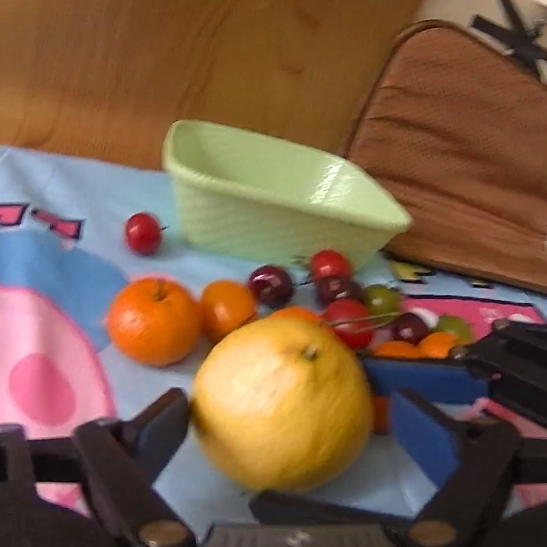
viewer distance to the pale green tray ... 0.266 meters
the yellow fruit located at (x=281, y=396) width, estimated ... 0.059 meters
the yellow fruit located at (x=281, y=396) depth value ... 0.134 meters
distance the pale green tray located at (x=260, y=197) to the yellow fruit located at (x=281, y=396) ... 0.159 meters
